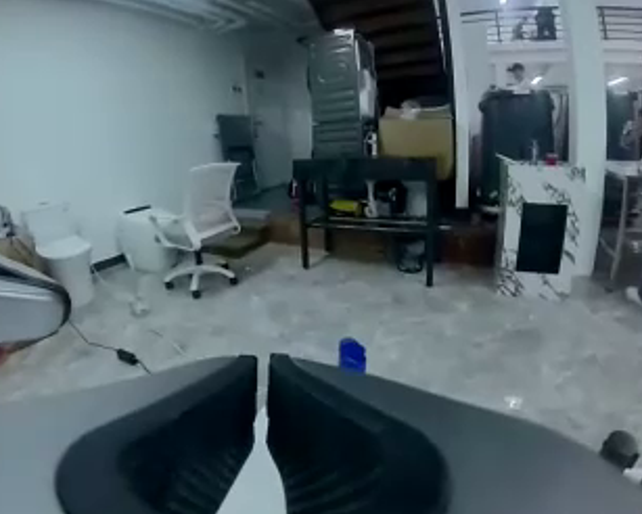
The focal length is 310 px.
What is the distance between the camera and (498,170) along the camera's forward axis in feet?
7.79

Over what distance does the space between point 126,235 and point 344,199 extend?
2005 mm

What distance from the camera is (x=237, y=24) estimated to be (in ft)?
10.08

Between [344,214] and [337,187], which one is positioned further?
[337,187]

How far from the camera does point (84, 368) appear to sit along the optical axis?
4.430 ft

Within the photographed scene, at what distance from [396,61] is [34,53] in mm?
3901

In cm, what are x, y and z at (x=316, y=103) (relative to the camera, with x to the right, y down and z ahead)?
(-1.1, -144.9, 276.4)

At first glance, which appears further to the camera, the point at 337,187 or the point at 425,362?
the point at 337,187

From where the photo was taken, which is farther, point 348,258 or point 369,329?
point 348,258

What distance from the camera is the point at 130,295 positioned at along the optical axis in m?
2.13

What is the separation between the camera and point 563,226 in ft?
5.61

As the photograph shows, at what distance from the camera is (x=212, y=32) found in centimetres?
317.3

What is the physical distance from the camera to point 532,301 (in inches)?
73.83

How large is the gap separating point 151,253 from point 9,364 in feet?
4.70

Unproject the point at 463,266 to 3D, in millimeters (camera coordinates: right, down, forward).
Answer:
(1119, 94, 2455)

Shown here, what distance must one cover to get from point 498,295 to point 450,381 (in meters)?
0.91

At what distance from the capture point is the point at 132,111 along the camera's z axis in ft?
8.20

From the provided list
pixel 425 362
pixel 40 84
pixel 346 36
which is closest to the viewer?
pixel 425 362

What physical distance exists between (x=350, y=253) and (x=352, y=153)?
3.040 feet

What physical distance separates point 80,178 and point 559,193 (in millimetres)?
3539

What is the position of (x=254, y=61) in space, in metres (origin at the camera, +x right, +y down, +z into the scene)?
(-0.930, -2.860, 3.984)

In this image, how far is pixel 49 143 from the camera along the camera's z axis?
6.117ft

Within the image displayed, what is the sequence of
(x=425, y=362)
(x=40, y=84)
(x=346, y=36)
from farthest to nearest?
(x=346, y=36)
(x=40, y=84)
(x=425, y=362)
